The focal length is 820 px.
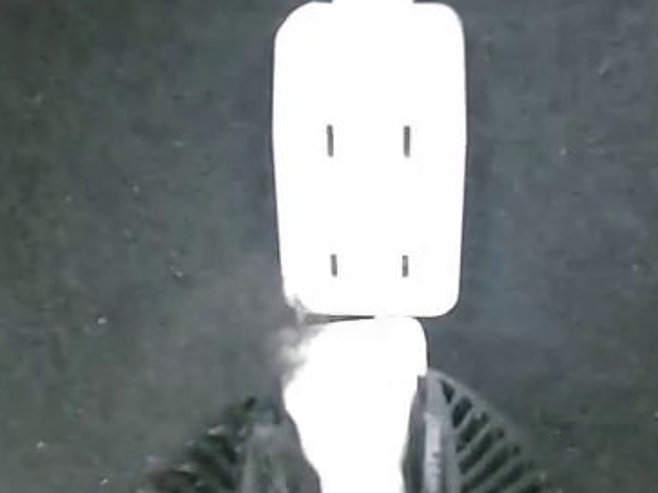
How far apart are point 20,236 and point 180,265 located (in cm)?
3.0

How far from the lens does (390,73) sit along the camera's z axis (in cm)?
12.8

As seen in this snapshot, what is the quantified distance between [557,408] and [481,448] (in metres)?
0.063

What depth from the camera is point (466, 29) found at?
0.136 metres

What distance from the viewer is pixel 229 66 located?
0.471 ft

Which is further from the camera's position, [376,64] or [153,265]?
[153,265]

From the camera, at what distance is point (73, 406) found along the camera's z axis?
17.7cm

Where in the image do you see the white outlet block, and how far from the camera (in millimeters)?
[370,145], 130 millimeters

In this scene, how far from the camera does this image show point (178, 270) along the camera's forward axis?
161 millimetres

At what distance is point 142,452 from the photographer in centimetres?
18.1

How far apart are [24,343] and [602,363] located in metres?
0.116

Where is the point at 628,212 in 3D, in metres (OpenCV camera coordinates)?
(0.054, -0.006, 0.146)

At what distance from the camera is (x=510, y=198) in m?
0.148

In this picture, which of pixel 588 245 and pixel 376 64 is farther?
pixel 588 245

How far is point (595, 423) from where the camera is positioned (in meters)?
0.166

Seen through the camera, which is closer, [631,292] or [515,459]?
[515,459]

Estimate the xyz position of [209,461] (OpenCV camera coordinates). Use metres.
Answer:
(-0.016, 0.028, 0.109)

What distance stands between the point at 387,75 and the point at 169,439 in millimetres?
95
